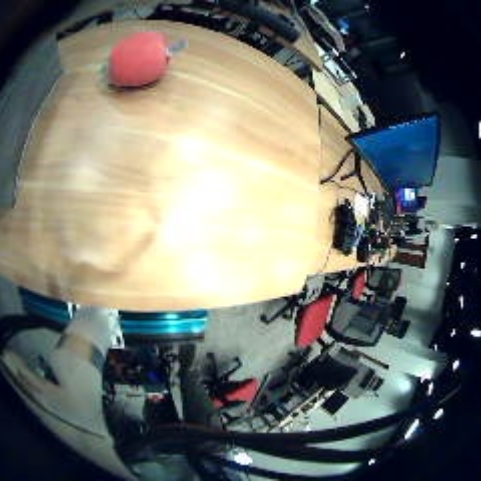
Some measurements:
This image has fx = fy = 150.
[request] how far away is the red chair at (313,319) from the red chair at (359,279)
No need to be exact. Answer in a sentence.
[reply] In the real scene, the red chair at (359,279) and the red chair at (313,319) are separated by 1.02 meters, point to point.
